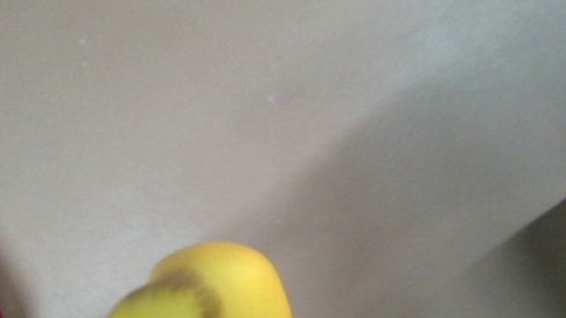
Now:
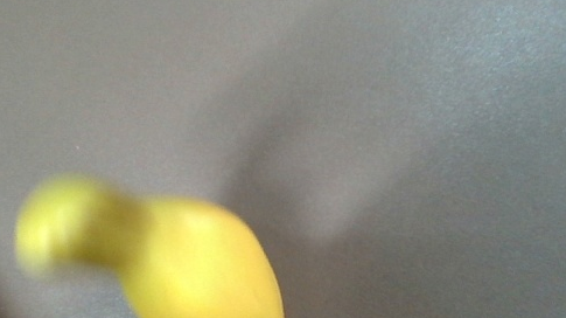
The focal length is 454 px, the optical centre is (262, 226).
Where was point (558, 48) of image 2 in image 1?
[304, 137]
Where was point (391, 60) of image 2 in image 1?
[218, 133]
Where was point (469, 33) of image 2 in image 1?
[260, 123]
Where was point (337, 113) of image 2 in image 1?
[187, 159]
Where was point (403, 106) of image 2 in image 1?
[222, 159]
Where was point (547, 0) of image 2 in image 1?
[301, 111]
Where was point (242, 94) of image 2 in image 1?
[136, 142]
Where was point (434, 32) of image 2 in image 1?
[242, 121]
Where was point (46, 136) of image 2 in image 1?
[23, 153]
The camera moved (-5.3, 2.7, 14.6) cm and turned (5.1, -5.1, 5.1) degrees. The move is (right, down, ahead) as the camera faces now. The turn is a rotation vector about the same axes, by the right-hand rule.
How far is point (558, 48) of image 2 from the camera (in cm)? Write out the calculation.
In image 1: (304, 137)
Lens distortion: small
Corrected for the turn = (304, 137) rotated by (-5.1, 5.1, -5.1) degrees = (338, 172)
Shift in x = 338 − 558 = -220 px
Pixels from centre = 338 − 262 = 76 px
Depth = (focal length × move right − pixels from centre × move ahead) ÷ shift = (454 × (-5.3) − 76 × 14.6) ÷ (-220) = (-2406.2 − 1109.6) ÷ (-220) = -3515.8 ÷ (-220) = 16.0 cm
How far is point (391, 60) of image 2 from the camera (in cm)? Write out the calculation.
In image 1: (218, 133)
Lens distortion: small
Corrected for the turn = (218, 133) rotated by (-5.1, 5.1, -5.1) degrees = (253, 177)
Shift in x = 253 − 391 = -138 px
Pixels from centre = 253 − 262 = -9 px
Depth = (focal length × move right − pixels from centre × move ahead) ÷ shift = (454 × (-5.3) − (-9) × 14.6) ÷ (-138) = (-2406.2 − (-131.4)) ÷ (-138) = -2274.8 ÷ (-138) = 16.5 cm
